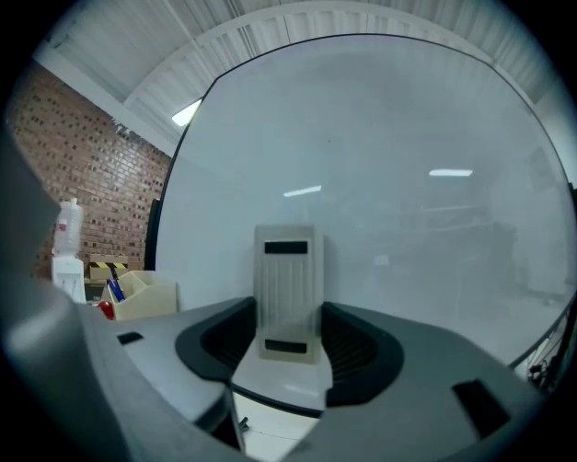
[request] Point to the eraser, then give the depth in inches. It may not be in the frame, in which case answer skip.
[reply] (x=290, y=290), 3.5 in
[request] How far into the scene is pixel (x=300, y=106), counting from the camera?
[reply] 6.2 in.
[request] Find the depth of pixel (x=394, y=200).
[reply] I'd estimate 4.0 in.
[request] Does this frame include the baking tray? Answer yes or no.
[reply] no
